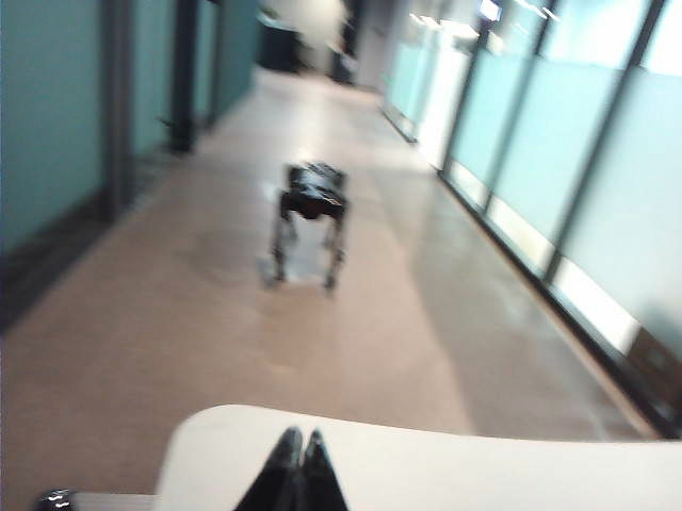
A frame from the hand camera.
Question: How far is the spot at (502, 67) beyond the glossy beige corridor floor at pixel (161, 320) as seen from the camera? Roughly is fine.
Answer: 1.6 m behind.

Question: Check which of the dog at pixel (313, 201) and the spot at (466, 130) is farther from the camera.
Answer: I think the spot at (466, 130).

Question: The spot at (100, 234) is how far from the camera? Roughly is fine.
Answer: Its depth is about 2.3 m.

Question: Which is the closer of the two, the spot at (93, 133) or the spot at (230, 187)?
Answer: That would be the spot at (93, 133).

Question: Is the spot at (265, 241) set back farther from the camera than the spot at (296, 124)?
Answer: No.

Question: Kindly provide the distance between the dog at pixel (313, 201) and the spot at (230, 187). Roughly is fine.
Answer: Close to 1.4 m.

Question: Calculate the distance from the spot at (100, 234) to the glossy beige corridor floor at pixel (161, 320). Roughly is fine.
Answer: Looks like 0.8 m.

